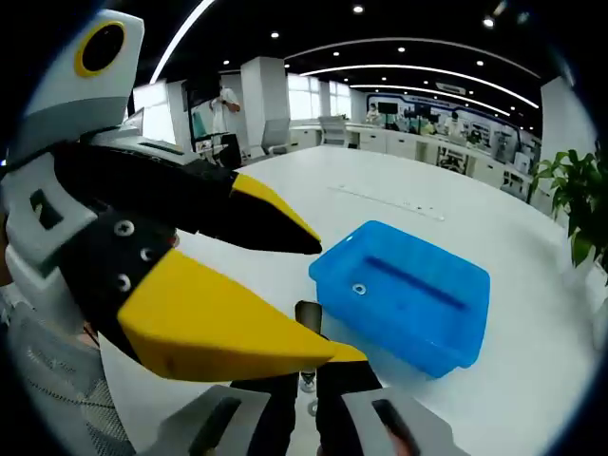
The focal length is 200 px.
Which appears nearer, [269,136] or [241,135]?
[269,136]

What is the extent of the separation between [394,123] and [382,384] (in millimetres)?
5327

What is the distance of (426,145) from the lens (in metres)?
2.26

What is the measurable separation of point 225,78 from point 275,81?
123.0 centimetres

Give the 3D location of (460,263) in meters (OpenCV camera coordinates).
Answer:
(0.168, 0.024, 0.172)

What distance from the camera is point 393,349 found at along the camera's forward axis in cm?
14.8

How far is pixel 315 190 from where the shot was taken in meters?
0.48

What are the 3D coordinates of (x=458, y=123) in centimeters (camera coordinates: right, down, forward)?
(334.5, -261.5, 287.7)

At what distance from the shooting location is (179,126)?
2951 mm

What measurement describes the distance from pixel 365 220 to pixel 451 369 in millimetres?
280

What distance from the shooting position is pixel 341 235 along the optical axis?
314 millimetres

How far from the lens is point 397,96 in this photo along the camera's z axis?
4135mm

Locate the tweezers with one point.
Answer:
(309, 312)

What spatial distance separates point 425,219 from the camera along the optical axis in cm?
34.2

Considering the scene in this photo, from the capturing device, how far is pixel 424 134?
3.61m

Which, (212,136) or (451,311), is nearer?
(451,311)

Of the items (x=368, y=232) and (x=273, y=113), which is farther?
(x=273, y=113)

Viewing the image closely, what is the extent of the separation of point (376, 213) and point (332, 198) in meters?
0.11
